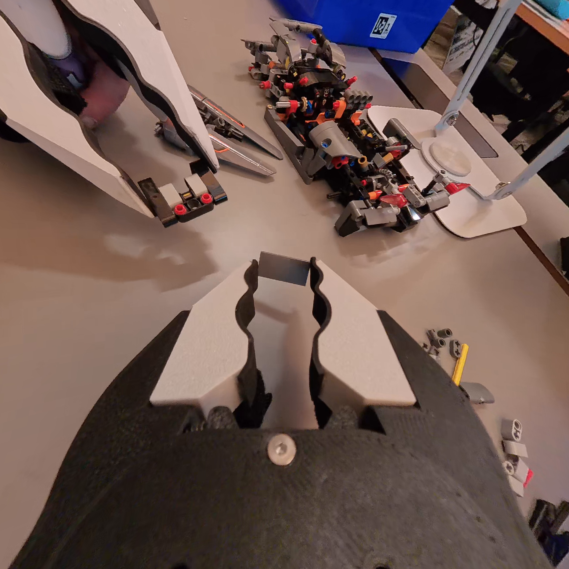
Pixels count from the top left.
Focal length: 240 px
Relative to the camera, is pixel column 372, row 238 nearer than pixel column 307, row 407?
no
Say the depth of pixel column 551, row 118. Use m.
It's roughly 1.863 meters from the lens.
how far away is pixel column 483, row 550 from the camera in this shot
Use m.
It's roughly 0.038 meters from the lens.
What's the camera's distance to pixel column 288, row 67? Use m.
0.241 meters.
